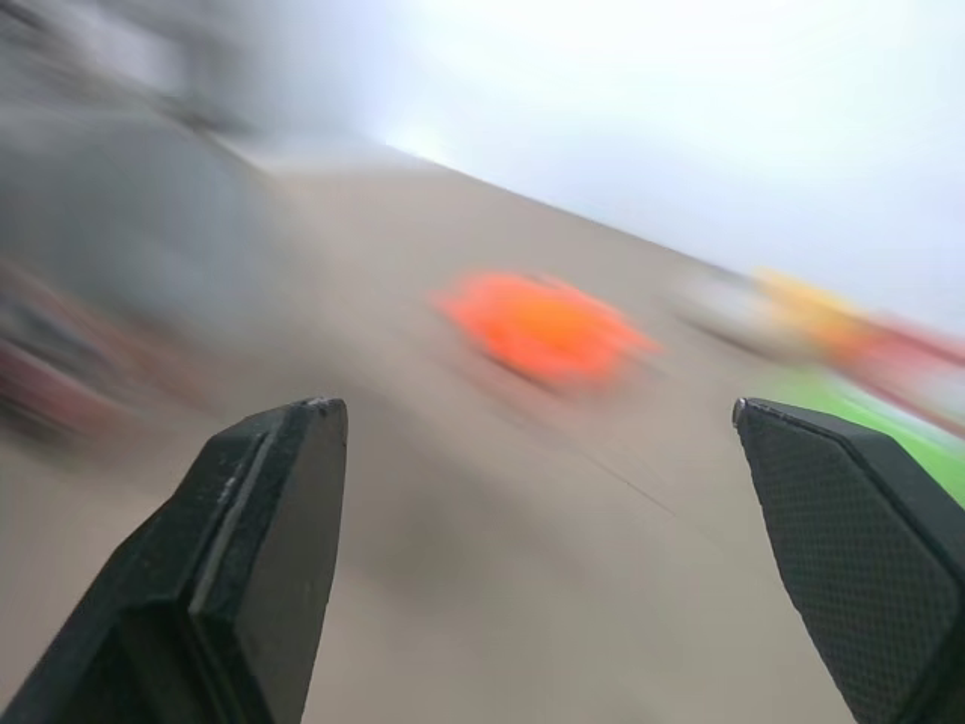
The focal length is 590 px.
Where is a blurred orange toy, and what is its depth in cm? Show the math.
Pixel: (545, 329)
Endpoints: (521, 375), (566, 286)
Apparent span = √((566 - 521)² + (375 - 286)²) = 100 px
True span ≈ 6.2 cm
Distance = focal length × true span / apparent span = 590 × 6.2 / 100 = 36.6 cm
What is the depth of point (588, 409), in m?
0.334
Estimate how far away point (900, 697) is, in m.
0.062
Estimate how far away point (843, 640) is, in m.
0.072
